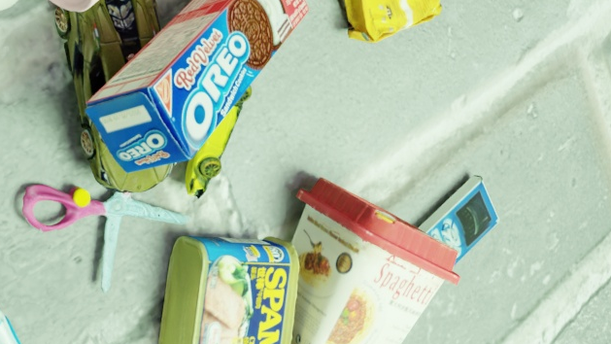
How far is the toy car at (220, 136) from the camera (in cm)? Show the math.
Edges: (251, 93), (185, 178)
Physical size ≈ 8.0 cm
Size in pixels = √((251 - 185)² + (178 - 93)²) = 108 px
Focal length ≈ 890 px
Depth = focal length · physical size / size in pixels = 890 · 8.0 / 108 = 65.9 cm
